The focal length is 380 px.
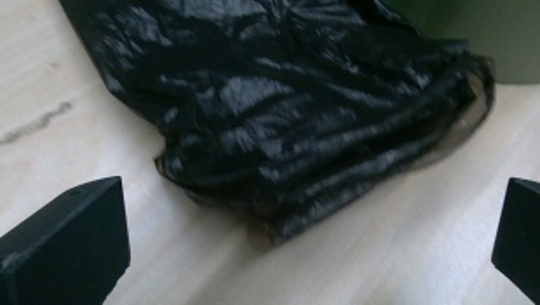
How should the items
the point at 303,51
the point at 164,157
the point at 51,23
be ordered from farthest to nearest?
the point at 51,23 > the point at 303,51 > the point at 164,157

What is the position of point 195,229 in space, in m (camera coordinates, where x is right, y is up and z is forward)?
(-0.026, -0.027, 0.132)

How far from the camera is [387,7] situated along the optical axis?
16.4 cm

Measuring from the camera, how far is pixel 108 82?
0.451 ft

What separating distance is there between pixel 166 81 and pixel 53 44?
0.082 metres

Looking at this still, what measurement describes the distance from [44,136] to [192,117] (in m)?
0.072

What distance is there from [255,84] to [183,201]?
0.051 m

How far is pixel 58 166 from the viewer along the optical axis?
5.49 inches

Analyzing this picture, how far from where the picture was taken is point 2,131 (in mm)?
145

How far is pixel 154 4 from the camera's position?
6.54 inches

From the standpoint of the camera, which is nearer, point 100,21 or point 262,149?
point 262,149

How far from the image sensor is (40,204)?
5.17 inches

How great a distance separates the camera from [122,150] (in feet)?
0.476

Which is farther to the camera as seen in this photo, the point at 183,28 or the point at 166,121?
the point at 183,28

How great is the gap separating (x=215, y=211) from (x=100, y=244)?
0.063m

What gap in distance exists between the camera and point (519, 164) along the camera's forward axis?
155 mm

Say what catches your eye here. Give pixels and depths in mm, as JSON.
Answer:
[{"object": "green bin", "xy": [518, 7], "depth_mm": 139}]

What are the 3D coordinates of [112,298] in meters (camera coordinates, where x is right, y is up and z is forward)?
(-0.049, -0.046, 0.117)
